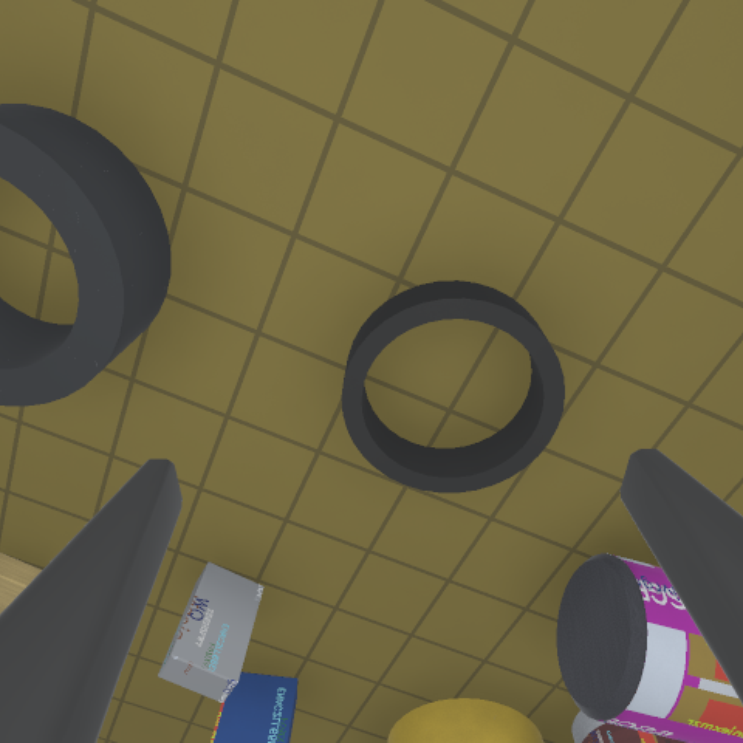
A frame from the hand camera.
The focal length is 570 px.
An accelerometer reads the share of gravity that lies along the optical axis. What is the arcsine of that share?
64 degrees
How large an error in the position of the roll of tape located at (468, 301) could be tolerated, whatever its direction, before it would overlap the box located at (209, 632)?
12 centimetres
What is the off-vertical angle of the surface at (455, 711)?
0 degrees
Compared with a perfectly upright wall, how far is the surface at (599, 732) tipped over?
1 degree
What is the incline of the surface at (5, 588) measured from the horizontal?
1 degree
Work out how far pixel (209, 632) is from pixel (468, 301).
21 centimetres
